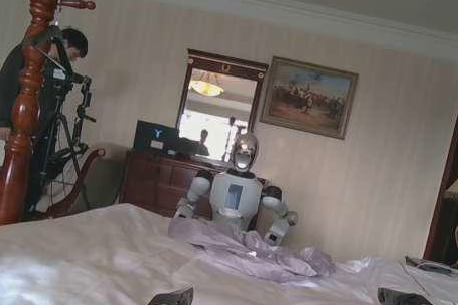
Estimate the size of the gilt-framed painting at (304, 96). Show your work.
Real size ≈ 78.5 cm
Endpoints: (267, 88), (351, 106)
Apparent size = √((351 − 267)² + (106 − 88)²) = 86 px
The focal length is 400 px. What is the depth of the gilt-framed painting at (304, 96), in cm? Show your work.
Depth = focal length × real size / apparent size = 400 × 78.5 / 86 = 365.1 cm
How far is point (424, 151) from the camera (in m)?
3.608
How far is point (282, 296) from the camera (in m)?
0.981
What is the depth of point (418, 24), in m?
3.465
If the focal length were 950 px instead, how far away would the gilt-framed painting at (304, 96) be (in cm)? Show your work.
Depth = focal length × real size / apparent size = 950 × 78.5 / 86 = 867.2 cm
